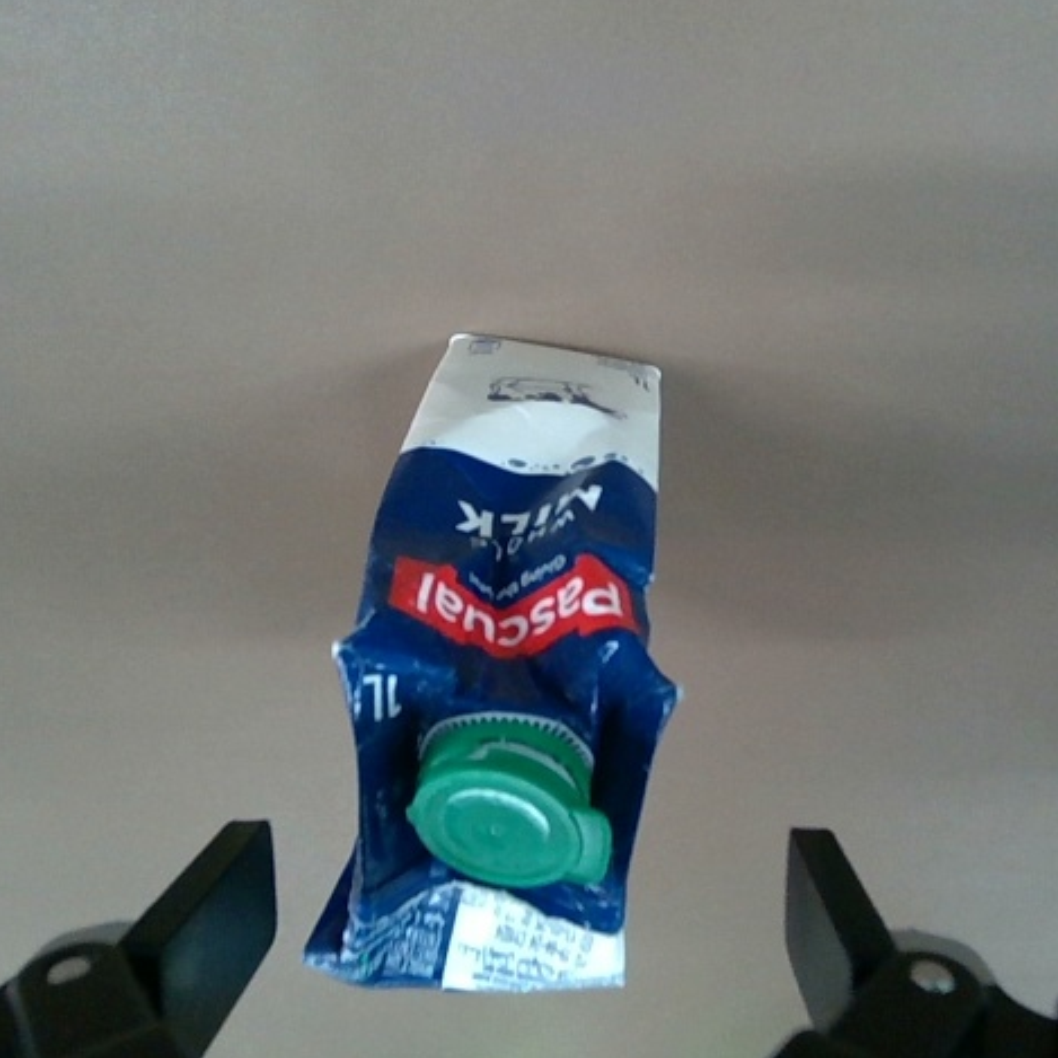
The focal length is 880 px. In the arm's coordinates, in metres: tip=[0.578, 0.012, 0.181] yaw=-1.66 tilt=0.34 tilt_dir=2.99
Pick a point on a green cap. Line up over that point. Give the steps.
Green cap: at (504, 810)
Where the gripper would land: (539, 849)
Gap right in the image ≈ -0.005 m
Gap up in the image ≈ 0.022 m
Image right, in the arm's axes = (cos(yaw), sin(yaw)) = (cos(-1.66), sin(-1.66)) = (-0.089, -0.996)
Image up, in the arm's axes = (-sin(yaw), cos(yaw)) = (0.996, -0.089)
Move = gap right × image right + gap up × image up = -0.005 × (-0.089, -0.996) + 0.022 × (0.996, -0.089) = (0.022, 0.003) m
Target = tip + move = (0.578, 0.012) + (0.022, 0.003) = (0.600, 0.015) m
Length of the move = √(0.022² + 0.003²) = 0.022 m
Lined up before moving (within 0.02 m)? 0.022 ≥ 0.02, so no
